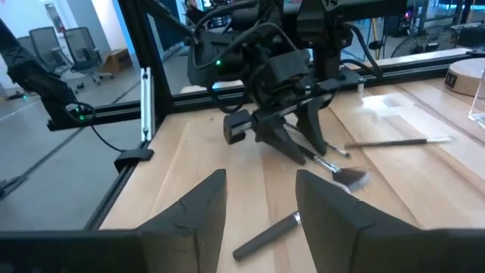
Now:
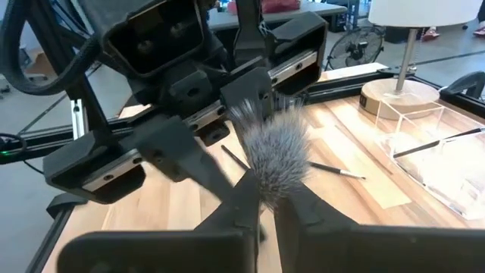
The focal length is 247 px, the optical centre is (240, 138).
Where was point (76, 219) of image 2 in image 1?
[139, 173]
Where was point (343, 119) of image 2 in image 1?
[426, 99]
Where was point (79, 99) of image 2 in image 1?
[148, 67]
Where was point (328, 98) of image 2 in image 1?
[402, 80]
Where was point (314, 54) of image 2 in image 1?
moved
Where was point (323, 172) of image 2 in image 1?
[406, 147]
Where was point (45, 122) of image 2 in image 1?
hidden
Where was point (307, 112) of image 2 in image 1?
[378, 92]
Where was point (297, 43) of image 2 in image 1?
moved
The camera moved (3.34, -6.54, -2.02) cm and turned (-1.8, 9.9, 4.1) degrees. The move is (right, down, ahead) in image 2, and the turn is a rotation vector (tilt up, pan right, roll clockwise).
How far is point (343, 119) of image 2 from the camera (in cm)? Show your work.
Same point in image 1: (426, 99)
Lens distortion: small
With the camera's turn undone = (426, 99) rotated by (1.8, -9.9, -4.1) degrees = (364, 85)
Parallax in y = 85 − 119 = -34 px
Pixels from centre = 85 − 138 = -53 px
Depth = (focal length × move down − pixels from centre × move ahead) / parallax = (247 × (-6.54) − (-53) × (-2.02)) / (-34) = (-1615.38 − 107.06) / (-34) = -1722.44 / (-34) = 50.7 cm
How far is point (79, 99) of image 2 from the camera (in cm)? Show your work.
Same point in image 1: (148, 67)
Lens distortion: small
With the camera's turn undone = (148, 67) rotated by (1.8, -9.9, -4.1) degrees = (88, 61)
Parallax in y = 61 − 99 = -38 px
Pixels from centre = 61 − 138 = -77 px
Depth = (focal length × move down − pixels from centre × move ahead) / parallax = (247 × (-6.54) − (-77) × (-2.02)) / (-38) = (-1615.38 − 155.54) / (-38) = -1770.92 / (-38) = 46.6 cm
